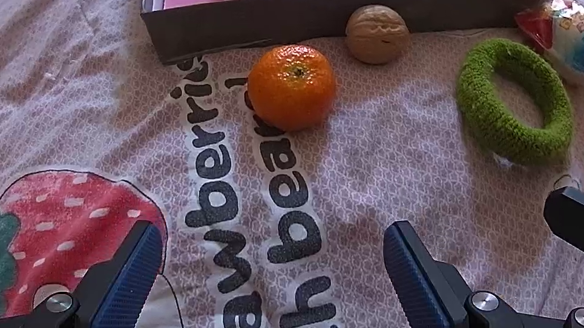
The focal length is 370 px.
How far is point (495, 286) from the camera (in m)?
0.131
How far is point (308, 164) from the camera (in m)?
0.165
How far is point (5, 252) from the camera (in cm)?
13.5
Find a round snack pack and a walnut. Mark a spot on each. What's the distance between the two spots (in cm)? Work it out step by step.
Round snack pack: pixel (572, 36), depth ≈ 16.3 cm
Walnut: pixel (377, 36), depth ≈ 18.2 cm
Difference across the image ≈ 12.1 cm
Depth difference = 18.2 − 16.3 = 1.9 cm
Straight-line distance = √(difference across the image² + depth difference²) = √(12.1² + 1.9²) = 12.2 cm
